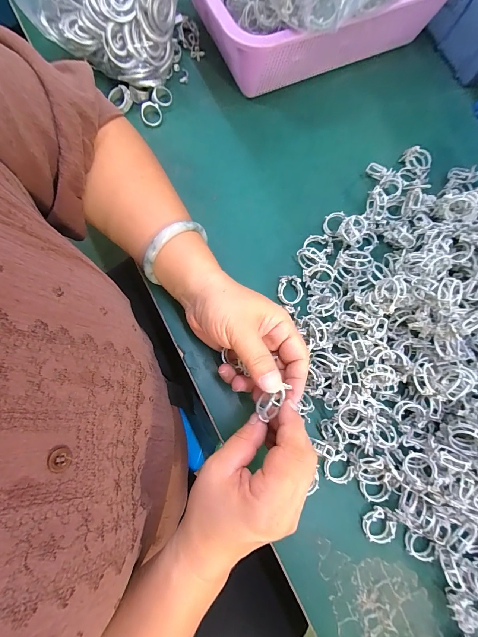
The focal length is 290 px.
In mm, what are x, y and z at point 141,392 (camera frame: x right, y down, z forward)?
(-76, 58, 214)

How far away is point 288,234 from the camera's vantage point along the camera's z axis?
33.9 cm

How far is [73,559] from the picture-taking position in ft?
0.450

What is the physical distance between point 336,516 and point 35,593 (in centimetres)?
24.2

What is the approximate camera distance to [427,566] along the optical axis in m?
0.261

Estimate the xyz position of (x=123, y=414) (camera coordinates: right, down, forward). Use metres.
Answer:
(-0.081, 0.068, 0.191)

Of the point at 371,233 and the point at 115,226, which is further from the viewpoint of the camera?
the point at 371,233

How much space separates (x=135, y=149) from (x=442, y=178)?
1.145ft

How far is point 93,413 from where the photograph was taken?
0.169 metres

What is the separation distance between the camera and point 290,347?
0.240m

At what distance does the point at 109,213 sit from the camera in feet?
0.841

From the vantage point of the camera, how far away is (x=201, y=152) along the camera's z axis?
0.357 m

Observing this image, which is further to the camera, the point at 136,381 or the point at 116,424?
the point at 136,381

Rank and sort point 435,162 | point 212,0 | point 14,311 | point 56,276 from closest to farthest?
point 14,311 → point 56,276 → point 212,0 → point 435,162

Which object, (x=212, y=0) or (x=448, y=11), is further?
(x=448, y=11)

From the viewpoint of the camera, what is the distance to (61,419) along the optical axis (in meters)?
0.154

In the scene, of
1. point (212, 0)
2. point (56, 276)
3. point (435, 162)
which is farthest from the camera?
point (435, 162)

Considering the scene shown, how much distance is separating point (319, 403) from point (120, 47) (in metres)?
0.426

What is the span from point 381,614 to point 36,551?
0.956ft

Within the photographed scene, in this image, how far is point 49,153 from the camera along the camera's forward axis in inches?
8.23

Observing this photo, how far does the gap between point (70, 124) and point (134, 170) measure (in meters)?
0.055

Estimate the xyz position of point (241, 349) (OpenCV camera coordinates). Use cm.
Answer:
(0.1, 2.5, 21.7)

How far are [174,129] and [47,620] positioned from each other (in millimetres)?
440
